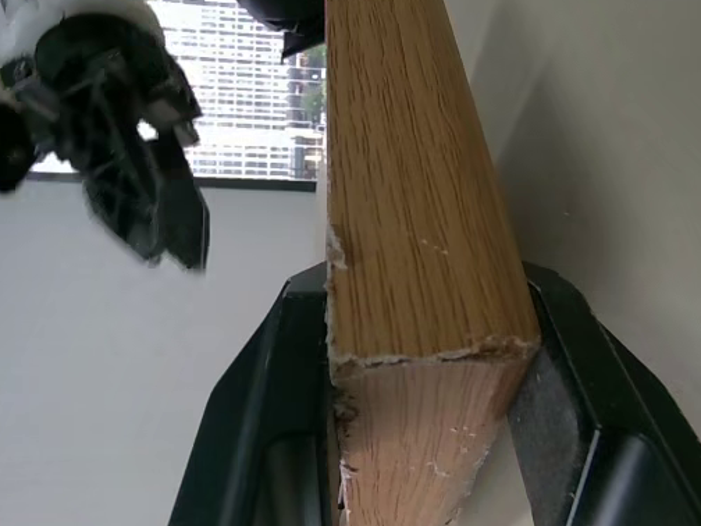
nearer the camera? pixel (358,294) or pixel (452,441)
pixel (358,294)
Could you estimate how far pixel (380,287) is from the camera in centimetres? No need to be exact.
7
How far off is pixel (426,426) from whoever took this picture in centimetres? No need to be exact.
8
